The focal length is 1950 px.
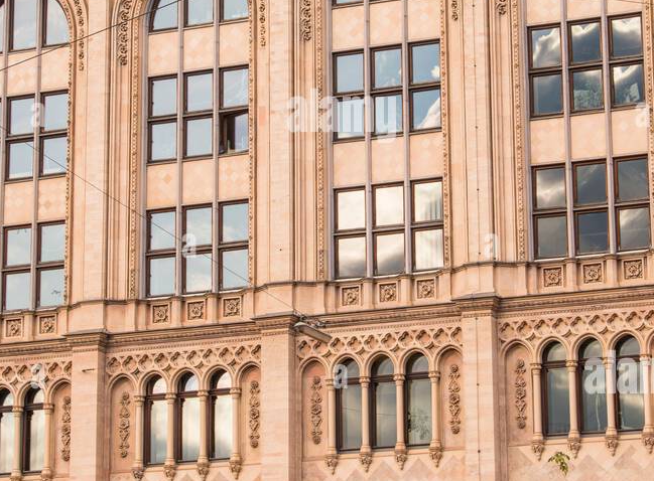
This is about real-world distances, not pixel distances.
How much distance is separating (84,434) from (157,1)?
10.1 m

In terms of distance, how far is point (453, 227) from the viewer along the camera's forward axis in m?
40.5

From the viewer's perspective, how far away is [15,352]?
144ft

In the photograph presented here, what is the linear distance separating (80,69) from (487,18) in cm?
985

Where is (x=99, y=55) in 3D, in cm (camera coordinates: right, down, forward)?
(-520, -422, 4434)

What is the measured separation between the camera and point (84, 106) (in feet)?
146

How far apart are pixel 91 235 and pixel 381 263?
6729 millimetres

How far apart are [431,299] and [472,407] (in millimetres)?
2588

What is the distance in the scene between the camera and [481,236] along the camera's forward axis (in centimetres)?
3998

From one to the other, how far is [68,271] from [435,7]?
33.4ft

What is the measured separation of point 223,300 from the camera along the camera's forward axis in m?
42.4

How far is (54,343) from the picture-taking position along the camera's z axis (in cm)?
4339

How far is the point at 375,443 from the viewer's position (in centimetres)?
4038

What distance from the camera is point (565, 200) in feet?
132

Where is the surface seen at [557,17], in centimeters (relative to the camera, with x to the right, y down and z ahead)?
(488, -471, 4096)

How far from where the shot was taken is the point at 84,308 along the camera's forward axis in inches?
1695

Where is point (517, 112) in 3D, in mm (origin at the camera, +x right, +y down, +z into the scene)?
(3982, -2684, 40615)

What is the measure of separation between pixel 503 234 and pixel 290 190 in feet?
15.9
